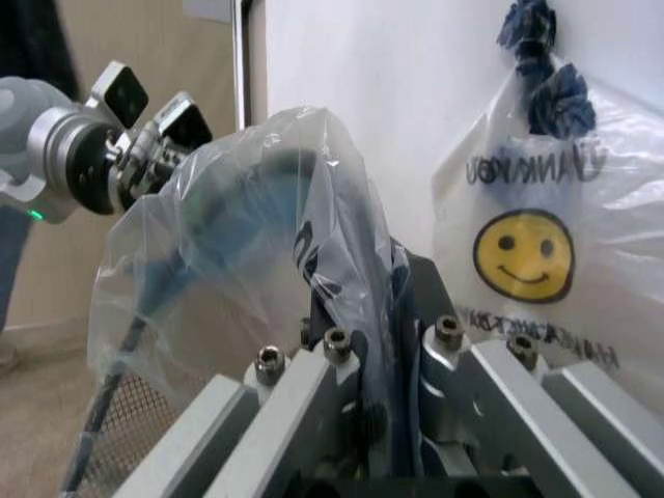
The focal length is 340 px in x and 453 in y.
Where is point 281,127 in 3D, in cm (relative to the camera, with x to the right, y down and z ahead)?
(-2.1, -4.0, 14.6)

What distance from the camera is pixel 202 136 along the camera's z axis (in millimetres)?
329

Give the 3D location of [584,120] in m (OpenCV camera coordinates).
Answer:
(0.253, -0.097, 0.330)

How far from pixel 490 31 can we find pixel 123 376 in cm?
48.9

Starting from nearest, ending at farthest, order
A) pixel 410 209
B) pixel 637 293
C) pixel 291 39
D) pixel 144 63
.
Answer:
pixel 637 293 → pixel 410 209 → pixel 291 39 → pixel 144 63

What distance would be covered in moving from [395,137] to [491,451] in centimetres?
54.9

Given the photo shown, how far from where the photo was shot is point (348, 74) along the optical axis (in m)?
0.692

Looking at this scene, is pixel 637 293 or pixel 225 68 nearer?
pixel 637 293

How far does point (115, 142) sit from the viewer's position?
0.301m

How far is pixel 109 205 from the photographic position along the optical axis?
317mm

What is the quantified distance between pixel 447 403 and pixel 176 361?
0.537ft

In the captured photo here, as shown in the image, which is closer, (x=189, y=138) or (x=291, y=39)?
(x=189, y=138)

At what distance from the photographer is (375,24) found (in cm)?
61.5

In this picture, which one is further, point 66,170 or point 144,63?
point 144,63

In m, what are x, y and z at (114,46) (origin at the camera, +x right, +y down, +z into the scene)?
(-1.173, -0.841, 1.827)

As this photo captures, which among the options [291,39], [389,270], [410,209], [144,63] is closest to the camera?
[389,270]

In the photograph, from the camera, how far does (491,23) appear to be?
43.4 centimetres

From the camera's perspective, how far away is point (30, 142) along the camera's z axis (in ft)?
1.062

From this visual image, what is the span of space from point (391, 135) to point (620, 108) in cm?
33.0

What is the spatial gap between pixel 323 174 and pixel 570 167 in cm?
34.0

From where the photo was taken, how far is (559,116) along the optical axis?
347 millimetres

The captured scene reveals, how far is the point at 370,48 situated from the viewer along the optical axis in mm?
630

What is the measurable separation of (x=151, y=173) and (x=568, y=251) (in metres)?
0.411
